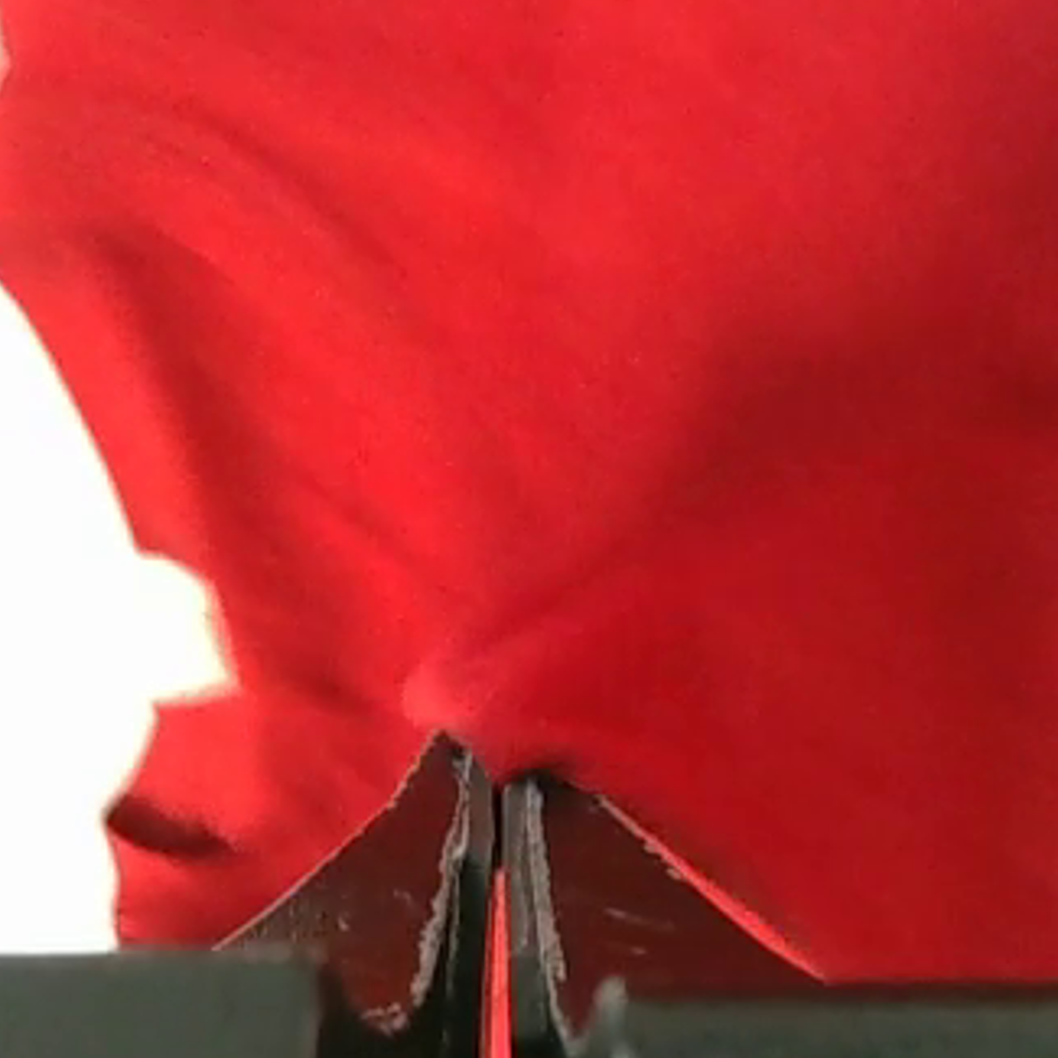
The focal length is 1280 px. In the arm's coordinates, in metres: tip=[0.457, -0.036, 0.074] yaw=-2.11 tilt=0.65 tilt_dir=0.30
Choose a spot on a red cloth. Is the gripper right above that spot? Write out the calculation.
Red cloth: at (760, 431)
Where the gripper would land: (695, 534)
Gap right in the picture ≈ 0.008 m
Gap up in the picture ≈ 0.019 m
Picture right, in the arm's axes = (cos(yaw), sin(yaw)) = (cos(-2.11), sin(-2.11)) = (-0.513, -0.858)
Picture up, in the arm's axes = (-sin(yaw), cos(yaw)) = (0.858, -0.513)
Move = gap right * picture right + gap up * picture up = 0.008 * (-0.513, -0.858) + 0.019 * (0.858, -0.513) = (0.012, -0.017) m
Goal = tip + move = (0.457, -0.036) + (0.012, -0.017) = (0.469, -0.053) m
Distance to move = sqrt(0.012^2 + (-0.017)^2) = 0.021 m
Lined up (within 0.02 m)? 0.021 >= 0.02, so no
